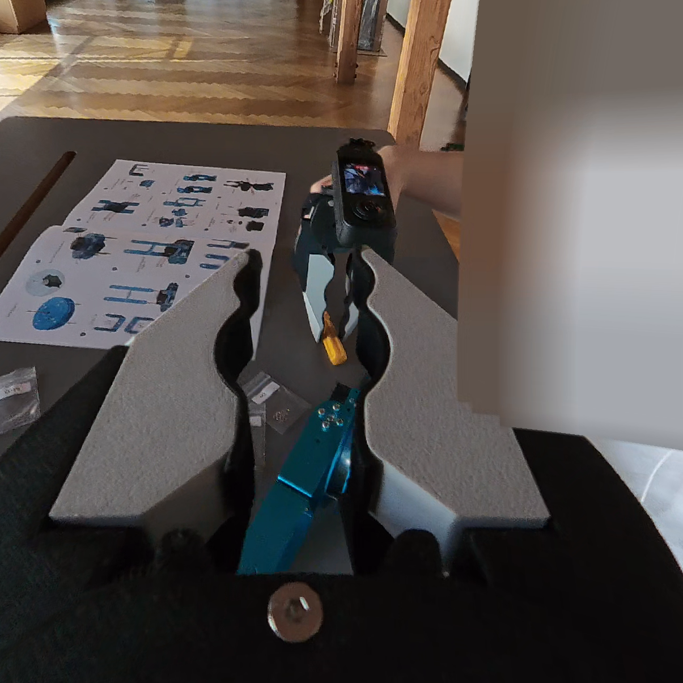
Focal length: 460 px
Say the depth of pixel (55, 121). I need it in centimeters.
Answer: 79.0 centimeters
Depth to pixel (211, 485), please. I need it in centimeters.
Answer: 7.1 centimeters
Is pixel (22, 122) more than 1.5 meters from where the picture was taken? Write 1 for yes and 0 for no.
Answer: 0
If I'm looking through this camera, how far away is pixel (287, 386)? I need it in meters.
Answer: 0.442 meters
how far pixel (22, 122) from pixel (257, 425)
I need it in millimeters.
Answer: 799 millimeters
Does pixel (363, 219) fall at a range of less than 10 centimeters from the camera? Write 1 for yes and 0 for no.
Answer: 0
